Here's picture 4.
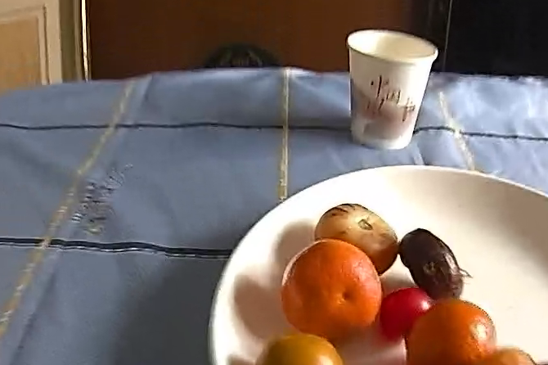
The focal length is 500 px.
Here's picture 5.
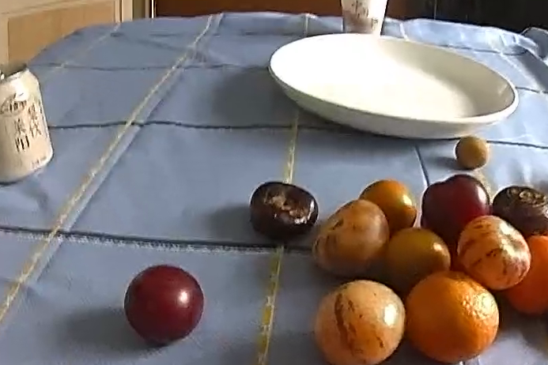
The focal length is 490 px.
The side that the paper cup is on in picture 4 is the right.
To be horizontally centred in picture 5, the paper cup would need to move left.
